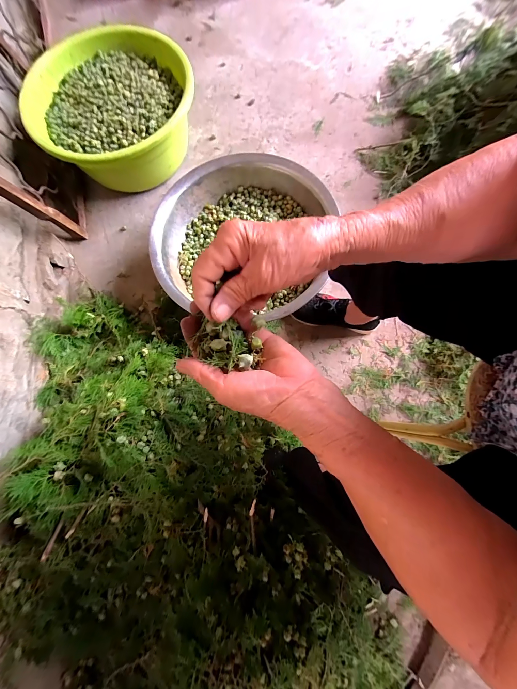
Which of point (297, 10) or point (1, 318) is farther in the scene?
point (297, 10)

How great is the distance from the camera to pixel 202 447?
0.58m

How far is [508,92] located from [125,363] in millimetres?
1151

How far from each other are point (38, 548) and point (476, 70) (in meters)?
1.53

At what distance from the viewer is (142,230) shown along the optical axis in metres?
0.80

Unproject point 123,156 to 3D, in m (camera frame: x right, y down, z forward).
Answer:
(-0.335, -0.467, 0.655)

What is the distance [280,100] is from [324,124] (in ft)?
0.56

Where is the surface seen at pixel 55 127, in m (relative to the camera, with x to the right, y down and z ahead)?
(-0.553, -0.592, 0.719)

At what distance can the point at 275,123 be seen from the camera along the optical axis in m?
0.87

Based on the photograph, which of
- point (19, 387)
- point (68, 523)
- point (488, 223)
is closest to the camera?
point (488, 223)

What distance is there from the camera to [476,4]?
91.0 centimetres

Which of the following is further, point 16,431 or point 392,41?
point 392,41

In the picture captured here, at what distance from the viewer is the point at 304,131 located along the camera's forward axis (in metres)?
0.85

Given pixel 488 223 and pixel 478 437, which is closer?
pixel 488 223

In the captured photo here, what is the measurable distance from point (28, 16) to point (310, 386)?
1573 mm

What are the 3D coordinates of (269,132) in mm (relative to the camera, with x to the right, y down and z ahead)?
(35, -693, 861)

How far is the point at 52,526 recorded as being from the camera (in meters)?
0.47

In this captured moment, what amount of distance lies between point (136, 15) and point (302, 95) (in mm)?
703

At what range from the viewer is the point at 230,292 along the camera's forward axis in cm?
21.2

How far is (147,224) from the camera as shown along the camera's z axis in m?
0.81

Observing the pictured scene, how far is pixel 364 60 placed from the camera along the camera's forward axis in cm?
90.5

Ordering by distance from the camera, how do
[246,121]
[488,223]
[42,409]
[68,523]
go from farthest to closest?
[246,121] → [42,409] → [68,523] → [488,223]

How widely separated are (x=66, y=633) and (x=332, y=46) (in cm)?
172.1
